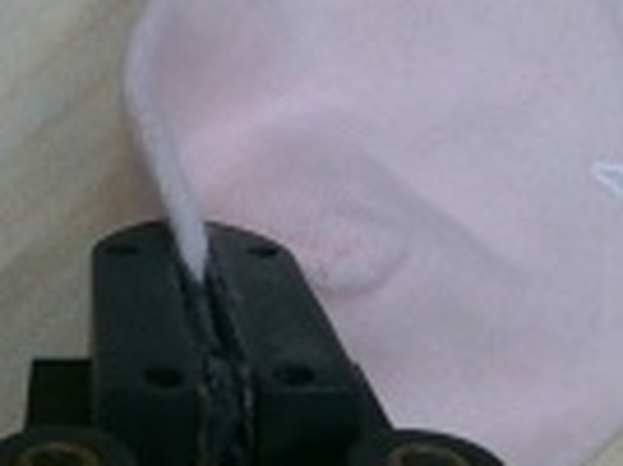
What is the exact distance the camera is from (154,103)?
0.342 feet

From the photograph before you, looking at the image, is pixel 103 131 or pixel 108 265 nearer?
pixel 108 265

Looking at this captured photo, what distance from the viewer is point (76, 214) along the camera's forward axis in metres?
0.12

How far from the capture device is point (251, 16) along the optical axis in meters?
0.11

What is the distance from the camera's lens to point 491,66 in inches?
4.67

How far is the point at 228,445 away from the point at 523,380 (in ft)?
0.12

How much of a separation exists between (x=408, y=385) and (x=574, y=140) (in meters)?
0.04

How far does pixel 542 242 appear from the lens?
11.1 centimetres

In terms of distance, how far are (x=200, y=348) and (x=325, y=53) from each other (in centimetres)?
4.2

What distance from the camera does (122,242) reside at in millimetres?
94

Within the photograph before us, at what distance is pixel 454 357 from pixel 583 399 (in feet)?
0.06

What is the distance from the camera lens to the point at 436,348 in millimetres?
104

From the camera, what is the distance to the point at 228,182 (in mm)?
103

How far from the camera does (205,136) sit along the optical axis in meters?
0.10

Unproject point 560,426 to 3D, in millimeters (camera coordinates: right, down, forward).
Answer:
(24, 20, 108)

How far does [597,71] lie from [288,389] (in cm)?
6.6

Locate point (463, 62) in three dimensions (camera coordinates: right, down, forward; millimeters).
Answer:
(16, -19, 118)

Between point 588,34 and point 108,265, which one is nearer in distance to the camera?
point 108,265

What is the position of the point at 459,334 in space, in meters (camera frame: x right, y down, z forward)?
(0.014, 0.010, 0.105)
